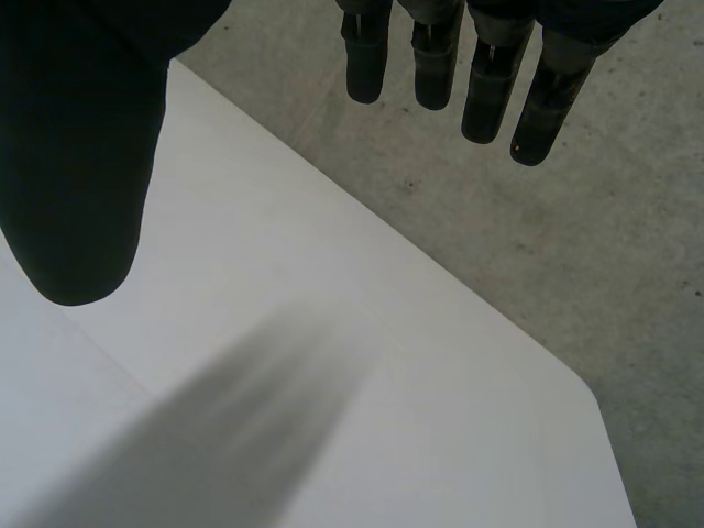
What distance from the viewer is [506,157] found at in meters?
0.658

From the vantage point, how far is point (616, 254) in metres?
0.645

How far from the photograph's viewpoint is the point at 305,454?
0.932 ft

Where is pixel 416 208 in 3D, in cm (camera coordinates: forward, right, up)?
(72.7, 11.4, 8.7)

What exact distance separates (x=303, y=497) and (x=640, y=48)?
66.4 centimetres

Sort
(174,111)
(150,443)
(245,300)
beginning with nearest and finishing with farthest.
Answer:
(150,443) → (245,300) → (174,111)

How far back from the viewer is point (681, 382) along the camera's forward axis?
665 mm

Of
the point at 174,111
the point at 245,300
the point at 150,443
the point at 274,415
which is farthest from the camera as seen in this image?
the point at 174,111

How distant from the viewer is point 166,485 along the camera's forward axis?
0.222 m

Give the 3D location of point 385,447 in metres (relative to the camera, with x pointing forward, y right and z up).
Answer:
(0.330, 0.029, -0.143)

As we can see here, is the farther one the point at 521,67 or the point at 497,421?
the point at 521,67

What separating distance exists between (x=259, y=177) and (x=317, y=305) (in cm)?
24.4

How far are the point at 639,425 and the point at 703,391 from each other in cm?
10.7

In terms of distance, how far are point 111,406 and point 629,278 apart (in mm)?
692

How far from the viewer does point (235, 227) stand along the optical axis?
0.460m

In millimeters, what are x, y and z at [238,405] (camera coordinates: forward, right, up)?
(286, -73, -96)

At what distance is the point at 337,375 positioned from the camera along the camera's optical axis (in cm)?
36.3

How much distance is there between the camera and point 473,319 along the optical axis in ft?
2.082

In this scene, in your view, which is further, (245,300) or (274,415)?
(245,300)

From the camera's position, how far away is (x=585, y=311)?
0.683 m

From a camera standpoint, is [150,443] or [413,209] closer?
[150,443]

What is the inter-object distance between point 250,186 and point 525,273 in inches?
17.73

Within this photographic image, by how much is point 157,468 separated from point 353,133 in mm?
606
